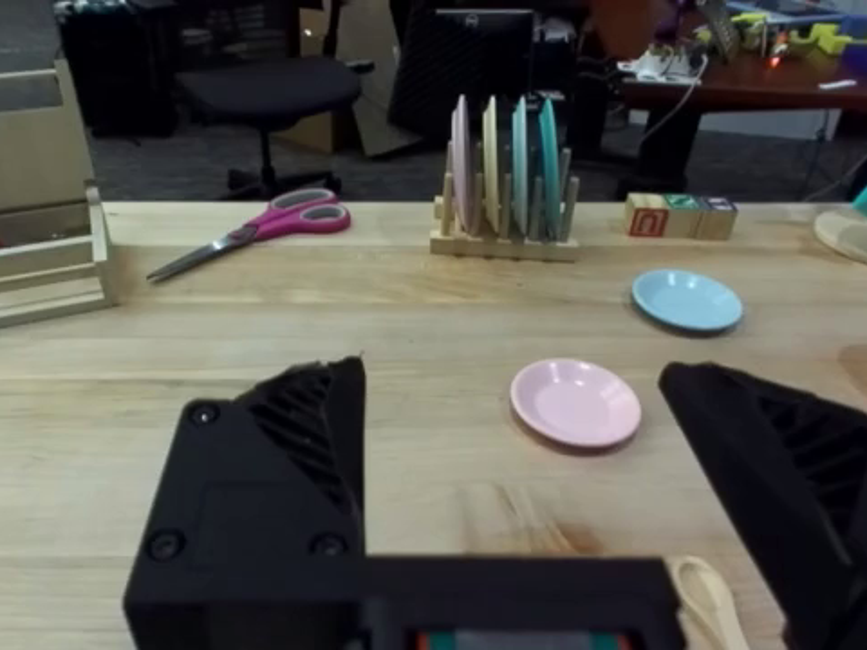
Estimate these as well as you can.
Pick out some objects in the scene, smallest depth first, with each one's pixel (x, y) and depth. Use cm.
1. wooden spoon: [705, 594]; 31.9 cm
2. pink plate: [577, 403]; 42.0 cm
3. light blue plate: [519, 132]; 51.4 cm
4. light blue plate: [685, 300]; 51.5 cm
5. wooden toy block: [685, 212]; 58.7 cm
6. wooden toy block: [717, 219]; 58.9 cm
7. wooden toy block: [645, 213]; 59.1 cm
8. pink scissors: [315, 212]; 61.9 cm
9. black office chair: [270, 96]; 188.3 cm

